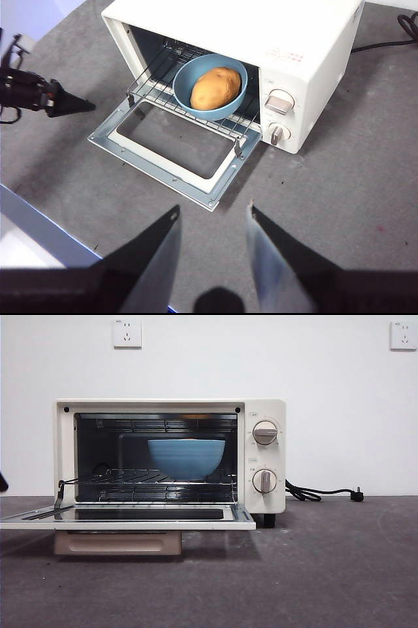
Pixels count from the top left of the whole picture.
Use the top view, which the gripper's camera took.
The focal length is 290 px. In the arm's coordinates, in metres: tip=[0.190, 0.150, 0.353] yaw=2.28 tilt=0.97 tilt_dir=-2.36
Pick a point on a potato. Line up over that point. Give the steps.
Potato: at (215, 88)
Going straight down, the gripper lands at: (236, 311)
Gap right in the picture: about -0.017 m
Gap up in the picture: about 0.285 m
Picture right, in the arm's axes = (cos(yaw), sin(yaw)) = (cos(2.28), sin(2.28)) = (-0.651, 0.759)
Picture up, in the arm's axes = (-sin(yaw), cos(yaw)) = (-0.759, -0.651)
Move = gap right * picture right + gap up * picture up = -0.017 * (-0.651, 0.759) + 0.285 * (-0.759, -0.651) = (-0.205, -0.198) m
Goal = tip + move = (0.190, 0.150) + (-0.205, -0.198) = (-0.015, -0.048) m
Length of the move = sqrt((-0.205)^2 + (-0.198)^2) = 0.285 m
Lined up already (within 0.02 m)? 0.285 >= 0.02, so no
